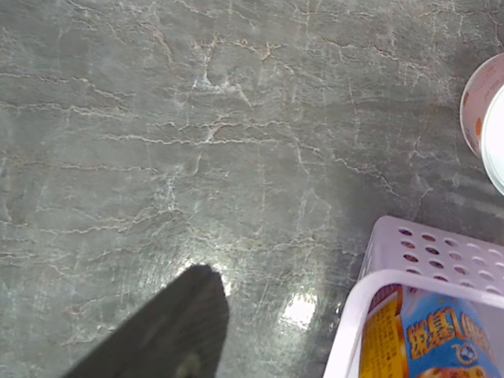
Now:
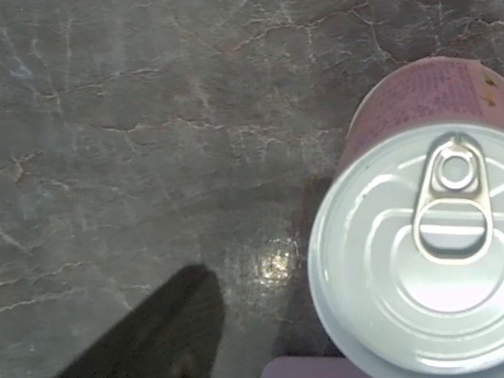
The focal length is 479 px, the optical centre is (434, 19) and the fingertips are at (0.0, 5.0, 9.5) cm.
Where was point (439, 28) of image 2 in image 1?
out of view
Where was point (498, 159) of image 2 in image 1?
out of view
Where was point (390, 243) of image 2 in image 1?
out of view
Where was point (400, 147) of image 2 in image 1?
out of view
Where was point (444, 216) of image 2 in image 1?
out of view
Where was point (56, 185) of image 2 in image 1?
[286, 68]
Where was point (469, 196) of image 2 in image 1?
out of view
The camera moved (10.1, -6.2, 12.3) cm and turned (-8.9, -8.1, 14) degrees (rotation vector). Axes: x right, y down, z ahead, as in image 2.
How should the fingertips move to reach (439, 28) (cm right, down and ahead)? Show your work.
Match in image 1: out of view, so can't triangulate
Depth: about 17.8 cm
Right of the camera = (x - centre x) * depth / focal length = (439 - 434) * 17.8 / 479 = 0.2 cm
Down from the camera = (y - centre y) * depth / focal length = (28 - 19) * 17.8 / 479 = 0.3 cm
Offset = (right, down, depth) - fingertips = (0.2, 0.3, 17.8) - (0.0, 5.0, 9.5) = (0.2, -4.7, 8.3) cm
Is that point where the fingertips would close? no
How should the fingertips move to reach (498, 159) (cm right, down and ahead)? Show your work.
Match in image 1: out of view, so can't triangulate
Depth: about 12.2 cm
Right of the camera: about 1.6 cm
Down from the camera: about 3.4 cm
Offset = (right, down, depth) - fingertips = (1.6, 3.4, 12.2) - (0.0, 5.0, 9.5) = (1.6, -1.6, 2.7) cm
Is that point where the fingertips would close? no
